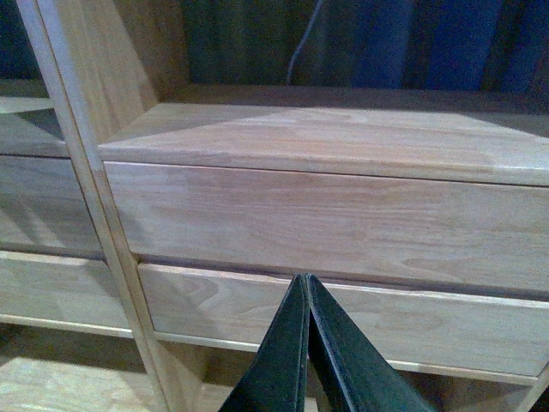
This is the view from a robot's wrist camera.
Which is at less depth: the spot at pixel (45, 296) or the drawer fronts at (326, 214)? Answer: drawer fronts at (326, 214)
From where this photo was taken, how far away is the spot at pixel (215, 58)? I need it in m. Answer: 0.661
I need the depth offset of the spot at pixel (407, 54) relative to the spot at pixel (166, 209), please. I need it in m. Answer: 0.217
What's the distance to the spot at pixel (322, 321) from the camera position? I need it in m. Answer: 0.077
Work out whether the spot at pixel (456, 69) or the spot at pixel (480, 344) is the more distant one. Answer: spot at pixel (456, 69)
